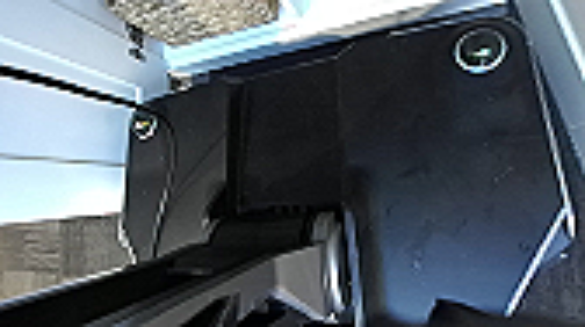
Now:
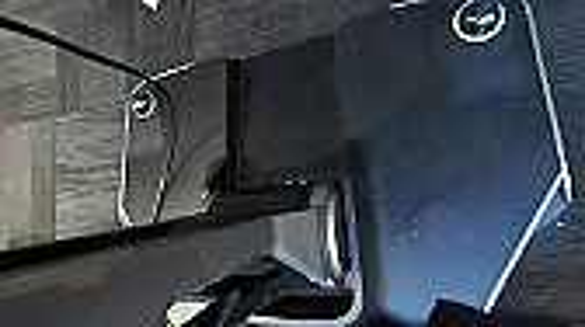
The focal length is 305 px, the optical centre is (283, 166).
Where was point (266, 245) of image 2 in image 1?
[269, 287]
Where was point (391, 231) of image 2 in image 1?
[393, 262]
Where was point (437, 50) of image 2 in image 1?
[438, 79]
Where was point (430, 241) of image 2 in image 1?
[432, 274]
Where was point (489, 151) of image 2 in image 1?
[491, 184]
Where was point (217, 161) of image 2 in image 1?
[217, 185]
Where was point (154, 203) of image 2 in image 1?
[155, 227]
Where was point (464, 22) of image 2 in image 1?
[466, 53]
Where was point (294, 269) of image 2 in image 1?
[295, 309]
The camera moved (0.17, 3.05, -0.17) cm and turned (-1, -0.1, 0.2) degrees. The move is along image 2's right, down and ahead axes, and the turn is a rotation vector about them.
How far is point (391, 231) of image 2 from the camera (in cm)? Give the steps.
Same point in image 1: (393, 262)
Lens distortion: small
Corrected for the turn = (393, 262) rotated by (1, 0.1, -0.2) degrees = (393, 256)
Shift in y = 256 - 231 = 25 px
Pixels from centre = 256 - 166 = 90 px
Depth = (focal length * move down - pixels from centre * move ahead) / shift = (305 * 3.05 - 90 * (-0.17)) / 25 = (930.25 - (-15.3)) / 25 = 945.55 / 25 = 37.8 cm
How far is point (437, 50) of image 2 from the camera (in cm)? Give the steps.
Same point in image 1: (438, 79)
Lens distortion: small
Corrected for the turn = (438, 79) rotated by (1, 0.1, -0.2) degrees = (439, 73)
Shift in y = 73 - 50 = 23 px
Pixels from centre = 73 - 166 = -93 px
Depth = (focal length * move down - pixels from centre * move ahead) / shift = (305 * 3.05 - (-93) * (-0.17)) / 23 = (930.25 - 15.81) / 23 = 914.44 / 23 = 39.8 cm
